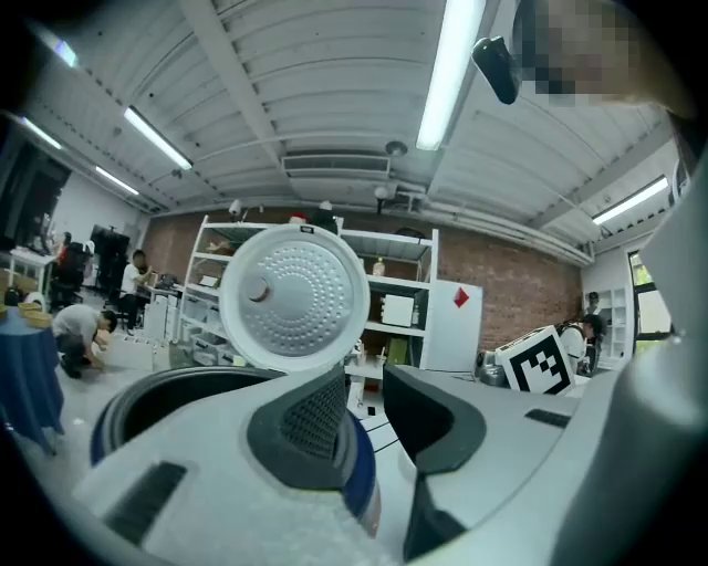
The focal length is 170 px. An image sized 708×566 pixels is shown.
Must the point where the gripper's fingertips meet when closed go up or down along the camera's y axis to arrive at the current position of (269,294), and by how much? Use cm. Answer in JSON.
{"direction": "up", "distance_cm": 3.3}

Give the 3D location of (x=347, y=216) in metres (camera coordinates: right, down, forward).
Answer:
(-0.178, -0.959, 2.299)

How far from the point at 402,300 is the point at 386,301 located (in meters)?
0.14

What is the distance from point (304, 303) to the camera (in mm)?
278

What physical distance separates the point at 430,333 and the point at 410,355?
0.46 metres

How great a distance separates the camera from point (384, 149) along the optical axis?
5.151 feet

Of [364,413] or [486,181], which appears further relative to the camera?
[486,181]

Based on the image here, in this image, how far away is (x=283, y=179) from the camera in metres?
2.21

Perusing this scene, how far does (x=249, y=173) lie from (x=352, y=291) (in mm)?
3027

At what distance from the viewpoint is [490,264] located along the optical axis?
2060 millimetres

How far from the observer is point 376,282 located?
149.3 centimetres

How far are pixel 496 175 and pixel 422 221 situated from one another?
1.15 m

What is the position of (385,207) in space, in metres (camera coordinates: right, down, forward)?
(0.340, -1.024, 2.136)

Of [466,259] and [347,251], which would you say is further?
[466,259]

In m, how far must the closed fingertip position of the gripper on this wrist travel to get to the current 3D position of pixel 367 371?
1.43

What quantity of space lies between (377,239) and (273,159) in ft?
5.30

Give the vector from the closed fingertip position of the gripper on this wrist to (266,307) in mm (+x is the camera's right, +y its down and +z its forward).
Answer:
(-171, -10, 156)

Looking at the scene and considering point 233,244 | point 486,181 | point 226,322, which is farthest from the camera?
point 233,244

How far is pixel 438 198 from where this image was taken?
2180mm

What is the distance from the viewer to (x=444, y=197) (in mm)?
2124

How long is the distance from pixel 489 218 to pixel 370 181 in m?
1.58

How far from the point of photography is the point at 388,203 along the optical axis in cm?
215.9

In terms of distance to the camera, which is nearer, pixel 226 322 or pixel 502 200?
pixel 226 322

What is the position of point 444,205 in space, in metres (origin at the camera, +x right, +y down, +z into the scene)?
(1.014, -0.944, 1.799)

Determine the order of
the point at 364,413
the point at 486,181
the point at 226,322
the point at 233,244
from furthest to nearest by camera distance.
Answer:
the point at 233,244 > the point at 486,181 > the point at 364,413 > the point at 226,322

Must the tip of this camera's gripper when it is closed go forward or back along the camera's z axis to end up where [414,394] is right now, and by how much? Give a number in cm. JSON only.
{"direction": "back", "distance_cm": 3.6}

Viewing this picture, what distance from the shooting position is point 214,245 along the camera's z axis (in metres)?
1.76
